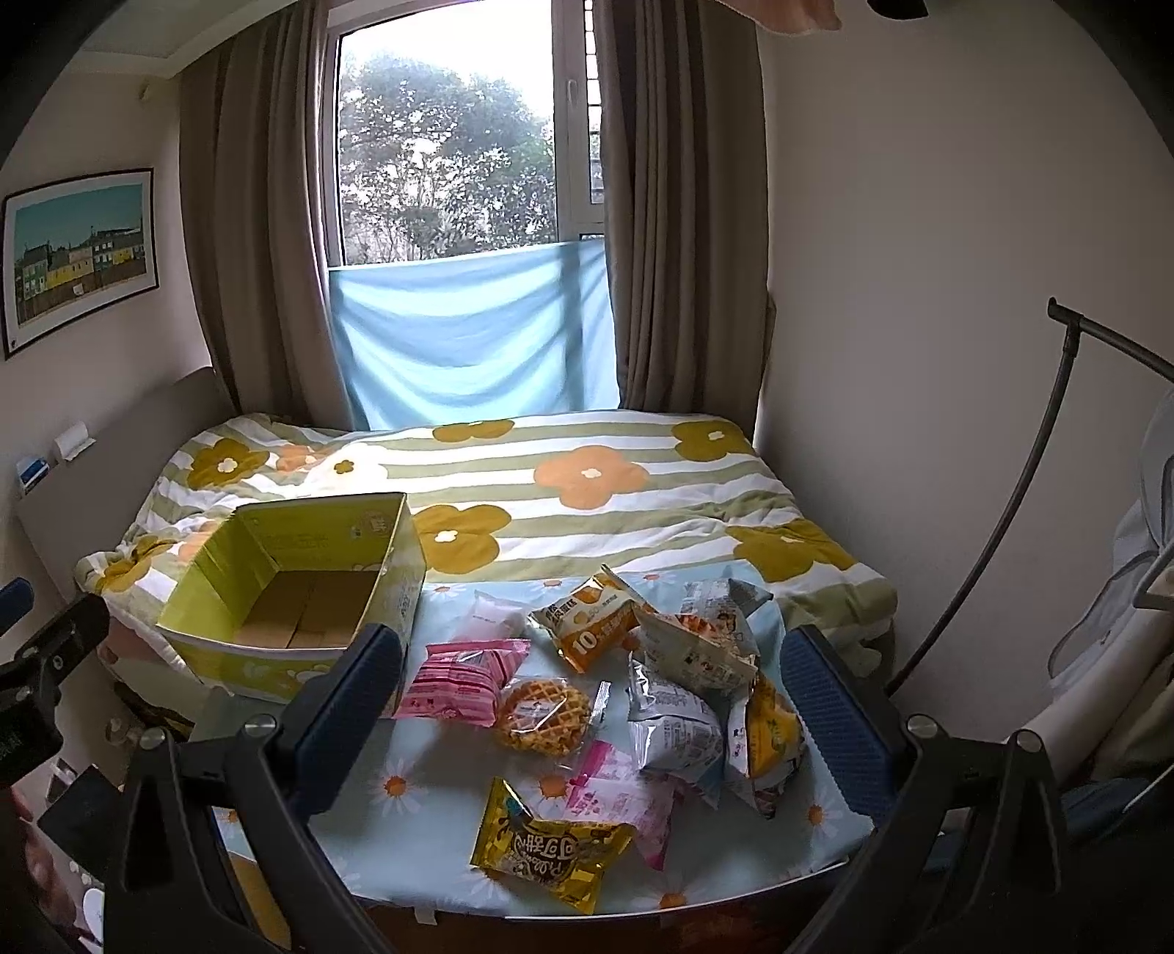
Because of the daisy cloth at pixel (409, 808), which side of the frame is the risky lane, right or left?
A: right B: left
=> B: left
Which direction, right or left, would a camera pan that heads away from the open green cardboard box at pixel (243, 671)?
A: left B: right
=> B: right
